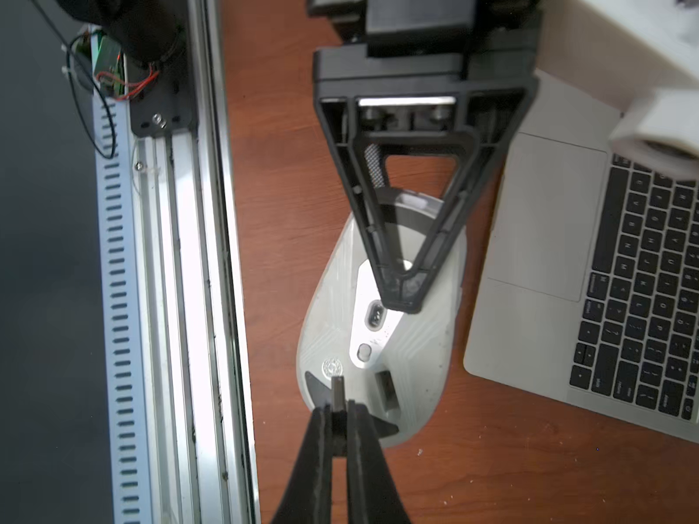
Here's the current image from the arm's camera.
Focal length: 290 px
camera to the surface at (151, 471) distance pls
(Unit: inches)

11.3 inches

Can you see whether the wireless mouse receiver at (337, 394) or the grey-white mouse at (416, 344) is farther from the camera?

The grey-white mouse

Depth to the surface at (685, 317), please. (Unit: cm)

27.2 centimetres

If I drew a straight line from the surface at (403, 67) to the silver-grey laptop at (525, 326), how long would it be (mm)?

266 millimetres

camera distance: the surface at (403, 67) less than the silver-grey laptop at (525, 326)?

Yes

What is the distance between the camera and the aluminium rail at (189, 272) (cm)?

29.9 centimetres

